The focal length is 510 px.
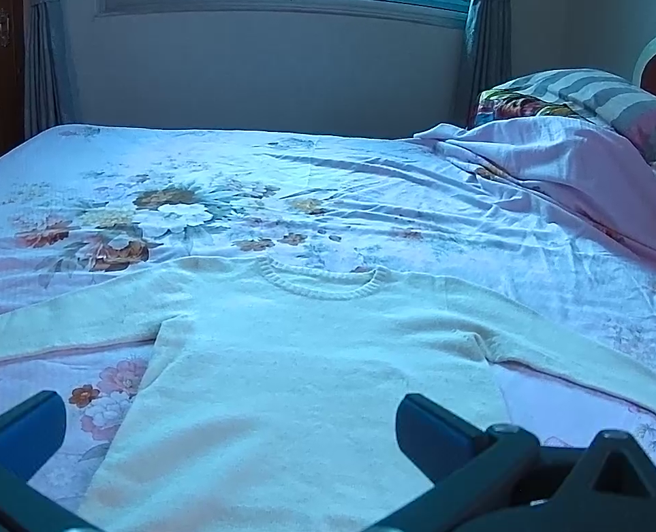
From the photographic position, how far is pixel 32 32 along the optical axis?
68.55 inches

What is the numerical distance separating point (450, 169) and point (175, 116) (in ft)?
4.333

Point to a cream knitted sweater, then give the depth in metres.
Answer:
(280,359), 0.520 metres

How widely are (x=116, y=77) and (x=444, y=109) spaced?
1.446m

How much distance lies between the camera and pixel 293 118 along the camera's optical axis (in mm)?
2095

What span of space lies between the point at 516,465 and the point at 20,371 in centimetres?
51.8

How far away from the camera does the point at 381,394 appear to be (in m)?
0.494

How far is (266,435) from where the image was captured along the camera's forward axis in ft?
1.387

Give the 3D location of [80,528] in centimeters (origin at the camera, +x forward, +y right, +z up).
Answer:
(5.7, -3.3, -3.7)

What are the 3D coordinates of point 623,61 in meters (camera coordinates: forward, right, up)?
(1.552, 1.143, 0.748)

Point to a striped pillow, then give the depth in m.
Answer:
(608, 101), 1.061 m

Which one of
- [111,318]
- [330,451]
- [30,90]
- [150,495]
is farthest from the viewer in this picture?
[30,90]

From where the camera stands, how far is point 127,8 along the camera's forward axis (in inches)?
74.30

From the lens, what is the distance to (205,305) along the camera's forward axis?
0.595 metres

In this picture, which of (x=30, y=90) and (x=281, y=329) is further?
(x=30, y=90)

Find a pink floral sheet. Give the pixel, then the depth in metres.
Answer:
(179, 215), 0.843 metres

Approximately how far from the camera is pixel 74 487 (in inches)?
13.27

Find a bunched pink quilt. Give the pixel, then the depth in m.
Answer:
[554, 162], 1.011 m

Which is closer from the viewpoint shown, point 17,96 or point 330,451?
point 330,451

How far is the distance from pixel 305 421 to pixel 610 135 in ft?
3.054

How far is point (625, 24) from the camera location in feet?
4.943
